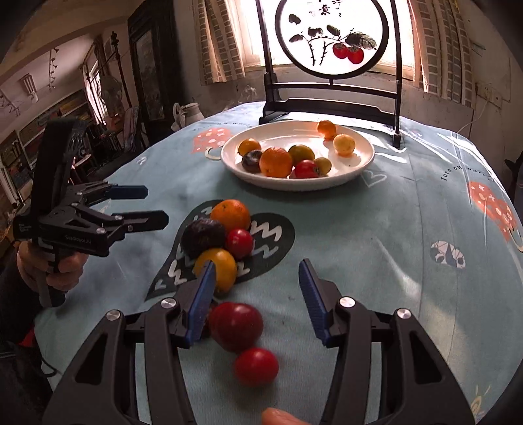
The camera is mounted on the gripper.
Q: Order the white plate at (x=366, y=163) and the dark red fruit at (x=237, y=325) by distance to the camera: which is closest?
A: the dark red fruit
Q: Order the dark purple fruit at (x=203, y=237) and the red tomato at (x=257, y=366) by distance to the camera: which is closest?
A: the red tomato
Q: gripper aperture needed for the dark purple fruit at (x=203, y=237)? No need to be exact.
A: roughly 3 cm
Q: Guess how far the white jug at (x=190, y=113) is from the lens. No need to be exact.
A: roughly 99 cm
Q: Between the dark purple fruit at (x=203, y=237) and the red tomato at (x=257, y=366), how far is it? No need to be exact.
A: roughly 11 cm
